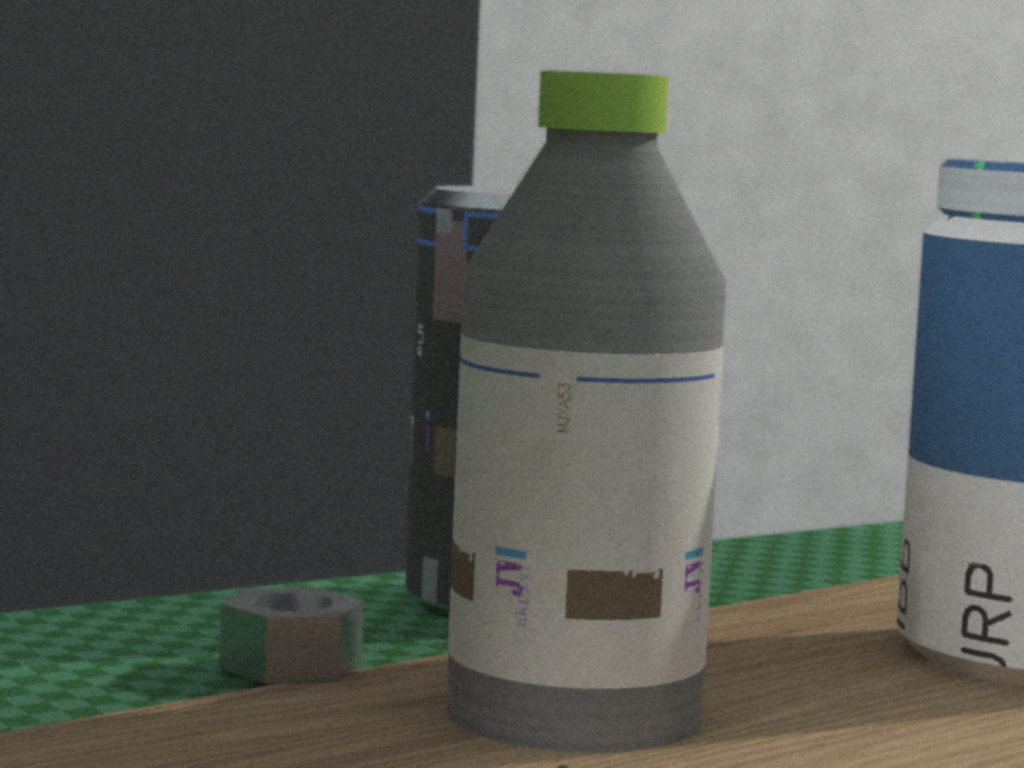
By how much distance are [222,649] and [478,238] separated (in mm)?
135

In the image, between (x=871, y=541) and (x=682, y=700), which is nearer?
(x=682, y=700)

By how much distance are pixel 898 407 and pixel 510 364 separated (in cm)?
291.0

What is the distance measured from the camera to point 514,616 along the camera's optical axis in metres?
0.50

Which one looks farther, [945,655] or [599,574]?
[945,655]

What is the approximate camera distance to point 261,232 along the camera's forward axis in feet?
3.31

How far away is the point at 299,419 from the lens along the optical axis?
3.385 ft

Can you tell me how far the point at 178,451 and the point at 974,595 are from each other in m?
0.51

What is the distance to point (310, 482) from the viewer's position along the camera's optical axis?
1.04 metres

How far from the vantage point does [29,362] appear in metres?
0.95

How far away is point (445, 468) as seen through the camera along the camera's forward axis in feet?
2.03

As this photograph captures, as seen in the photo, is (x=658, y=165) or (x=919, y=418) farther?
(x=919, y=418)

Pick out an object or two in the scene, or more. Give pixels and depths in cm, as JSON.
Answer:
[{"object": "nut", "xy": [291, 635], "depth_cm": 54.4}]

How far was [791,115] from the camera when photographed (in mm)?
3278

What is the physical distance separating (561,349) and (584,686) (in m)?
0.08

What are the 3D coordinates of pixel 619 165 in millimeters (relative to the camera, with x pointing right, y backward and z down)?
(24, -497, -49)

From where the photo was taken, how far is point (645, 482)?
1.616ft

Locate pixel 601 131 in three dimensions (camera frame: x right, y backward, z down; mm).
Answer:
(20, -498, -57)
